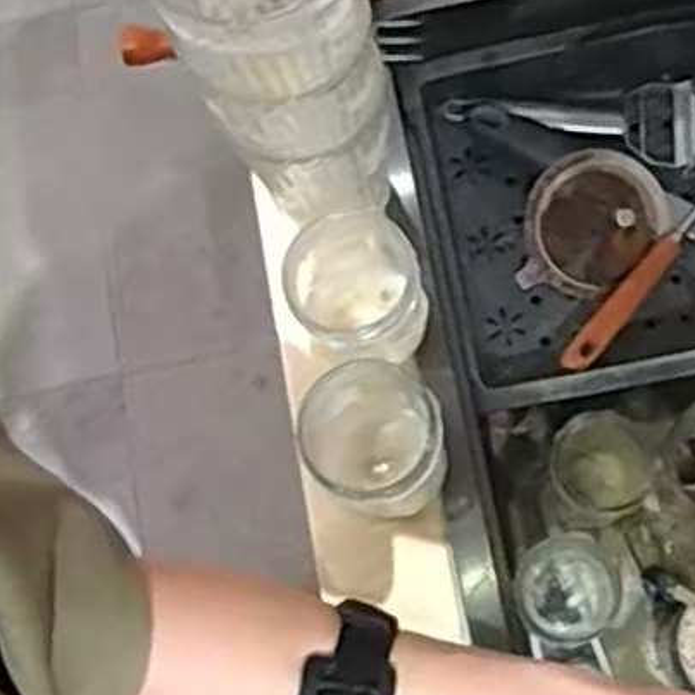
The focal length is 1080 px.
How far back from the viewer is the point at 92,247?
150.9 centimetres

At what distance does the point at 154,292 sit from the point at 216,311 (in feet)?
0.297

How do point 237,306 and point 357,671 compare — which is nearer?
point 357,671

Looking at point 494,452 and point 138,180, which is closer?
point 494,452

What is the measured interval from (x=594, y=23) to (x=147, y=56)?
282mm

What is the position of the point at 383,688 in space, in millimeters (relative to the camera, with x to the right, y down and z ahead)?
(13, 123, 387)

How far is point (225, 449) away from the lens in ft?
4.807

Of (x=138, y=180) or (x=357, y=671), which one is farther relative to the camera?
(x=138, y=180)

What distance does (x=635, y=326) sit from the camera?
68.7 centimetres

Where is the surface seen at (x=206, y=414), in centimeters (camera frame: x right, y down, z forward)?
(-18.2, 9.0, 146.0)

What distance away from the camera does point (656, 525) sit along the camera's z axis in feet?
2.431

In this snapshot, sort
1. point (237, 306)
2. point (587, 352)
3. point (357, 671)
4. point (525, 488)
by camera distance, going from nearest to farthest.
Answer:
1. point (357, 671)
2. point (587, 352)
3. point (525, 488)
4. point (237, 306)

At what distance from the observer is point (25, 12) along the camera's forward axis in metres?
1.595

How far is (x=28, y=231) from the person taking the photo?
4.999 feet

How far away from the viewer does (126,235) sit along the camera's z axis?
1.500m

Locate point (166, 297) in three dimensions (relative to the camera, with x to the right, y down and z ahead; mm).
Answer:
(-236, -66, 1491)

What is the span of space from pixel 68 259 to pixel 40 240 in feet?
0.152

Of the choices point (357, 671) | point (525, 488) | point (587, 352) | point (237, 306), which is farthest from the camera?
point (237, 306)

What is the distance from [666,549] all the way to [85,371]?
909 millimetres

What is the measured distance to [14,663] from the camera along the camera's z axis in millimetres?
348

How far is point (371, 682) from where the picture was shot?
15.25 inches

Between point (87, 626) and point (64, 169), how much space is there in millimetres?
1212

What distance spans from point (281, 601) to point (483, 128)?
1.283 feet
